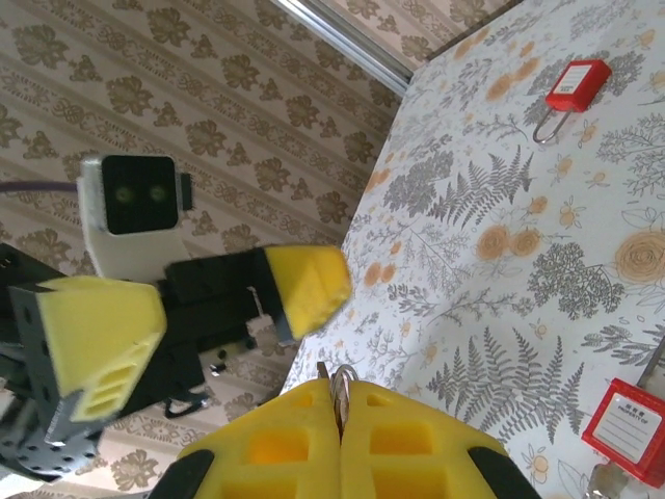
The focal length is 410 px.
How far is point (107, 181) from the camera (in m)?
0.201
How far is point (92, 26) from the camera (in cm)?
64.6
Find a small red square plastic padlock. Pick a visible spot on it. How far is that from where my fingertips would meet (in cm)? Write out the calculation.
Where the fingertips would meet: at (340, 403), depth ≈ 9.3 cm
Small red square plastic padlock: at (574, 93), depth ≈ 38.3 cm
Forward = object depth - fingertip depth = 38.3 - 9.3 = 29.0 cm
Right of the fingertips ≈ 22.7 cm
Down from the fingertips ≈ -18.5 cm
Straight-line distance = √(forward² + right² + down²) = √(29.0² + 22.7² + (-18.5)²) = 41.2 cm
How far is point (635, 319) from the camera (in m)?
0.274
